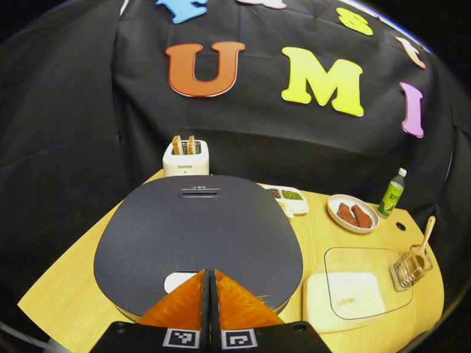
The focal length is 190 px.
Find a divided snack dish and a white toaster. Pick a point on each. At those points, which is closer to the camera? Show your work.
Divided snack dish: pixel (289, 198), depth ≈ 57.5 cm
White toaster: pixel (186, 155), depth ≈ 48.9 cm
Depths: 48.9 < 57.5
Answer: white toaster
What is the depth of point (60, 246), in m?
0.62
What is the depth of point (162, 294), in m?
0.14
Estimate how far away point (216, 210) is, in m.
0.23
